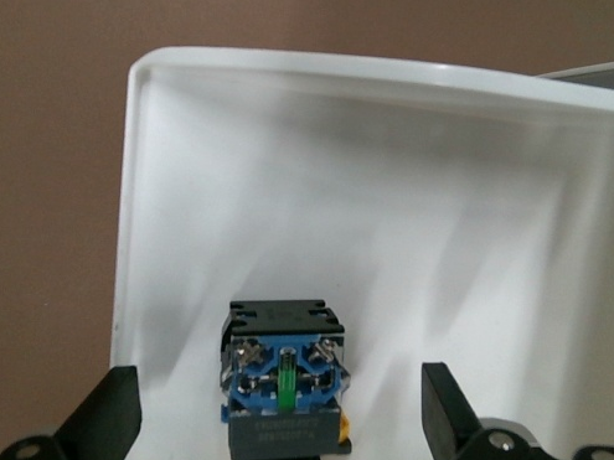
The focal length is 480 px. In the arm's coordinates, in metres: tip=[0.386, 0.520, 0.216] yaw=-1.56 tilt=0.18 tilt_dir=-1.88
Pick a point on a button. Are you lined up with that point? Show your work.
Button: at (282, 424)
Going straight down, the gripper lands at: (280, 372)
Error right in the picture ≈ -0.003 m
Error up in the picture ≈ -0.001 m
Picture right, in the arm's axes = (cos(yaw), sin(yaw)) = (cos(-1.56), sin(-1.56)) = (0.011, -1.000)
Picture up, in the arm's axes = (-sin(yaw), cos(yaw)) = (1.000, 0.011)
Move = error right × picture right + error up × picture up = -0.003 × (0.011, -1.000) + (-0.001) × (1.000, 0.011) = (-0.001, 0.003) m
Target = tip + move = (0.386, 0.520) + (-0.001, 0.003) = (0.385, 0.523) m
Length of the move = √((-0.001)² + 0.003²) = 0.003 m
Lined up (within 0.02 m)? 0.003 < 0.02, so yes
